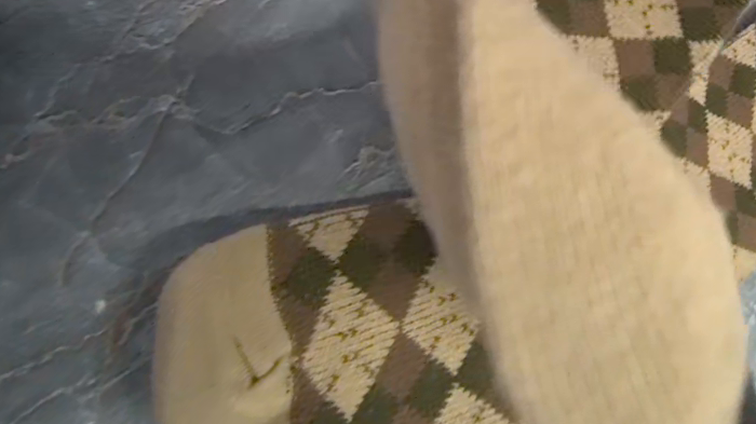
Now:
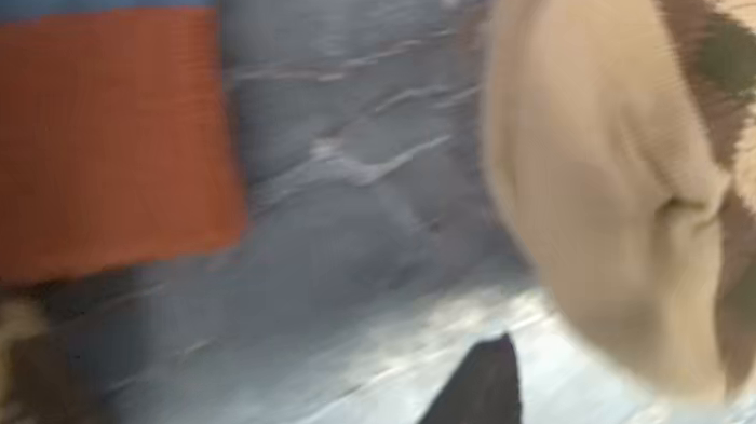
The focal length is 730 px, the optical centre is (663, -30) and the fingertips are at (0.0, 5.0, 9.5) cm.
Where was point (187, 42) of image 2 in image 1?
out of view
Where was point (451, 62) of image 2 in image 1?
[99, 358]
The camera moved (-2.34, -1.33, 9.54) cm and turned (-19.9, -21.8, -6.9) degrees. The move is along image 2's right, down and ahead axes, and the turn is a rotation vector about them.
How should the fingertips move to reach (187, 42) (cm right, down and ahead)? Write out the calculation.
Match in image 1: out of view, so can't triangulate
Estimated depth: about 12.3 cm
Right of the camera = (x - centre x) * depth / focal length = (187 - 663) * 12.3 / 730 = -8.0 cm
Down from the camera = (y - centre y) * depth / focal length = (42 - (-30)) * 12.3 / 730 = 1.2 cm
From the fingertips = (right, down, depth) - fingertips = (-8.0, 1.2, 12.3) - (0.0, 5.0, 9.5) = (-8.0, -3.8, 2.8) cm
If I closed now, would that point be between the fingertips? no
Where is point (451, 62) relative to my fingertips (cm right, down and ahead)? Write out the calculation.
Match in image 1: (99, 358)
Lens distortion: small, but non-square pixels can throw off triangulation
Estimated depth: about 13.8 cm
Right of the camera = (x - centre x) * depth / focal length = (451 - 663) * 13.8 / 730 = -4.0 cm
Down from the camera = (y - centre y) * depth / focal length = (62 - (-30)) * 13.8 / 730 = 1.7 cm
From the fingertips = (right, down, depth) - fingertips = (-4.0, 1.7, 13.8) - (0.0, 5.0, 9.5) = (-4.0, -3.3, 4.3) cm
If I closed now, would that point be between the fingertips? no
